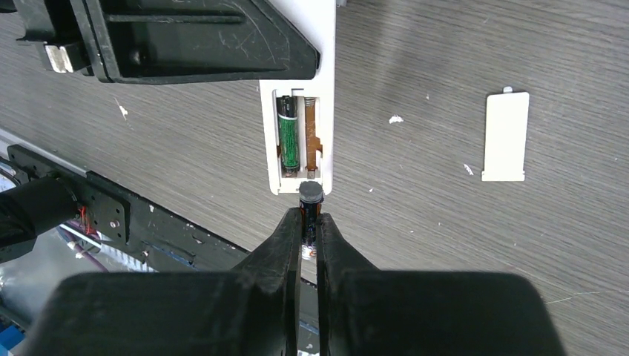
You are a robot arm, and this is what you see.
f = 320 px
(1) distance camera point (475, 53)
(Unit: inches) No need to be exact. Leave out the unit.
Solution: 8
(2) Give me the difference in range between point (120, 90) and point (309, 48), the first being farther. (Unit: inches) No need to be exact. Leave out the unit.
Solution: 7
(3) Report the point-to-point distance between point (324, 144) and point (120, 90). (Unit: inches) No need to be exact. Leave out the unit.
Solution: 11
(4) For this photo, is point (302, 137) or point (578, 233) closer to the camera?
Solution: point (302, 137)
